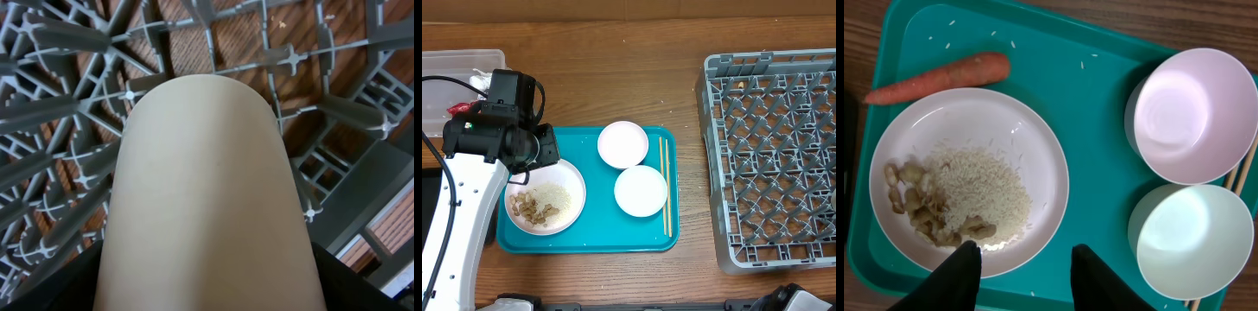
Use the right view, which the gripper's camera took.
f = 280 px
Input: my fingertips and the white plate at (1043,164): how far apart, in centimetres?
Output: 18.6 centimetres
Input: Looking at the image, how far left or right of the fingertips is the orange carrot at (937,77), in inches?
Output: Left: 3.0 inches
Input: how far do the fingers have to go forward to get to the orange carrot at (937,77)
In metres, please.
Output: 0.171 metres
